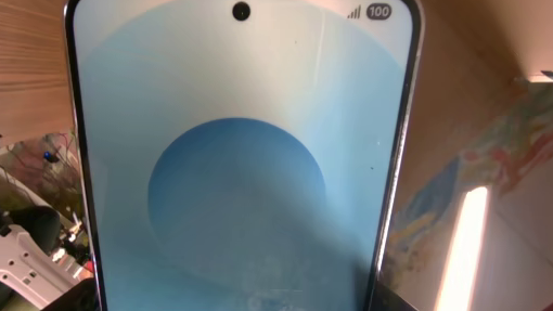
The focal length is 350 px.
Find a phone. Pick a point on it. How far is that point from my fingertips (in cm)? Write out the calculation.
Where the fingertips would meet: at (230, 297), depth ≈ 9.5 cm
Phone: at (244, 78), depth ≈ 7.3 cm
Ahead = object depth - fingertip depth = 7.3 - 9.5 = -2.2 cm
Right of the fingertips ≈ 0.3 cm
Down from the fingertips ≈ -5.3 cm
Straight-line distance = √(ahead² + right² + down²) = √((-2.2)² + 0.3² + (-5.3)²) = 5.7 cm
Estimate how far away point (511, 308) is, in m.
1.859
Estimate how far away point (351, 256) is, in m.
0.085
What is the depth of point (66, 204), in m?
2.371
